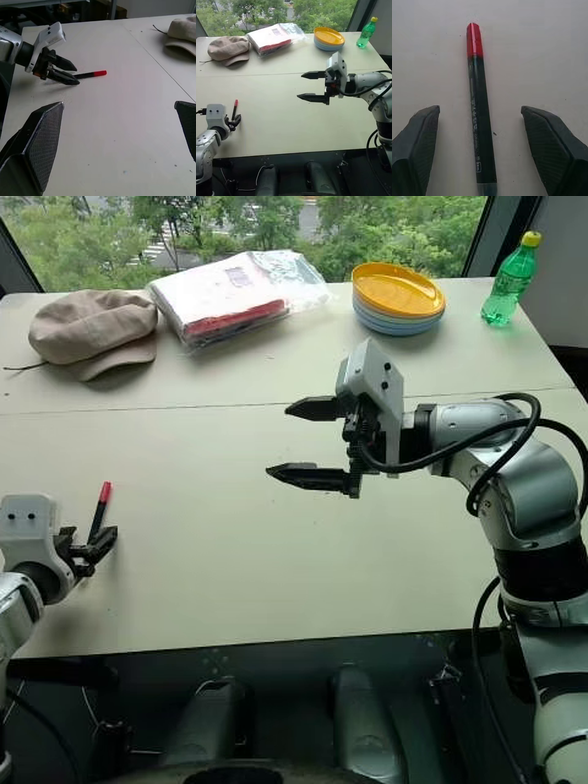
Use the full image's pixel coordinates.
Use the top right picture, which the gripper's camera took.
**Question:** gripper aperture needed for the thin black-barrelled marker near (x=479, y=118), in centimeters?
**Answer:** 1 centimeter

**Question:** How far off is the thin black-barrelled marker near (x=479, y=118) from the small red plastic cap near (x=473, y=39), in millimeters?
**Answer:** 58 millimeters

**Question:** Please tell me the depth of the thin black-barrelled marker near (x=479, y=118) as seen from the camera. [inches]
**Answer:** 4 inches

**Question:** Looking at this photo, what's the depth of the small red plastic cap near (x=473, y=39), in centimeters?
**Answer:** 12 centimeters

